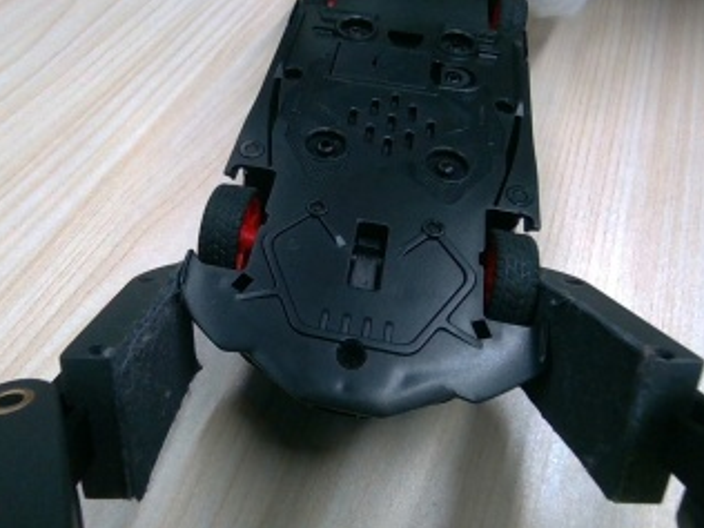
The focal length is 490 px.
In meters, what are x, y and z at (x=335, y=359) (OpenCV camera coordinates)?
(-0.003, 0.015, 0.076)

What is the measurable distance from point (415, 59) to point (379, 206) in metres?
0.043

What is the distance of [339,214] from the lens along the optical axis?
8.8 centimetres

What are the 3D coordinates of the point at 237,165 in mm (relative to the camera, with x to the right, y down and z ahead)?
(-23, -19, 93)

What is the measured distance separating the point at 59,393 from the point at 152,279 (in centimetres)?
2.7

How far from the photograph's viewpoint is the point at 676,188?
15.0 centimetres

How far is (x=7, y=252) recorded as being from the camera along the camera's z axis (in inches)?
5.29

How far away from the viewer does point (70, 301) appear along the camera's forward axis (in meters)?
0.126

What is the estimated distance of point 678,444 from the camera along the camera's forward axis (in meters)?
0.068

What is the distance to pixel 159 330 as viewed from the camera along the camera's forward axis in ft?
0.248

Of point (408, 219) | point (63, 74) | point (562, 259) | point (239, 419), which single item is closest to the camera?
point (408, 219)

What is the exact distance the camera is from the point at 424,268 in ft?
0.276

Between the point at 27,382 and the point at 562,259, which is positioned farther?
the point at 562,259

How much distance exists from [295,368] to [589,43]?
0.180 meters

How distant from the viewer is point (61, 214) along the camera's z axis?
0.142 meters

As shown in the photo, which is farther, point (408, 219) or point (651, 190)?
point (651, 190)

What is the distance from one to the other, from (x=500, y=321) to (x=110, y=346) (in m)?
0.063

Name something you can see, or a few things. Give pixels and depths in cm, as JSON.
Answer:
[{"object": "upturned toy car", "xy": [388, 208], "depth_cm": 8.9}]
